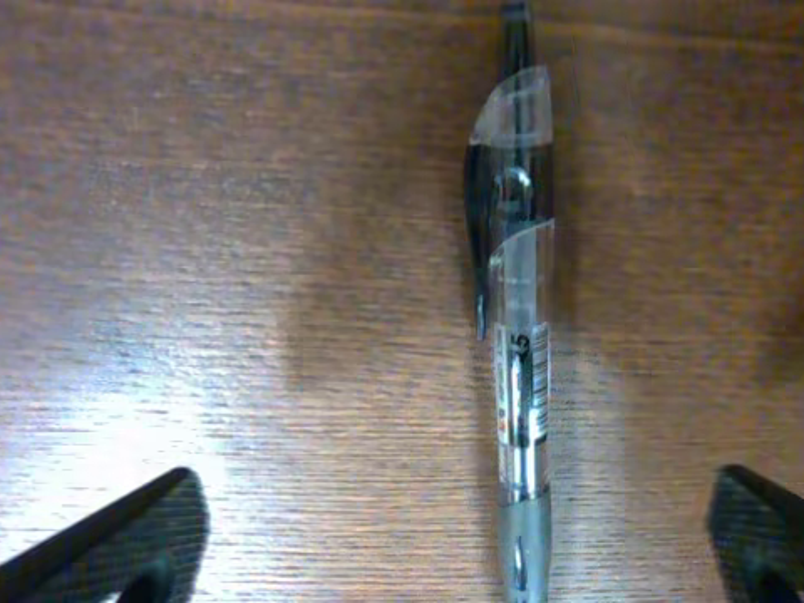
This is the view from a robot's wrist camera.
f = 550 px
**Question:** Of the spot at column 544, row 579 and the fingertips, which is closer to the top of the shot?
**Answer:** The fingertips.

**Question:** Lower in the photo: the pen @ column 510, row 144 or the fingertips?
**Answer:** The fingertips.

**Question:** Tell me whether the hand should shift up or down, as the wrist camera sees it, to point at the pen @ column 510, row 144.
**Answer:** Up.

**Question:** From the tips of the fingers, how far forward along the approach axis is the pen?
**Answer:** 0.8 inches.

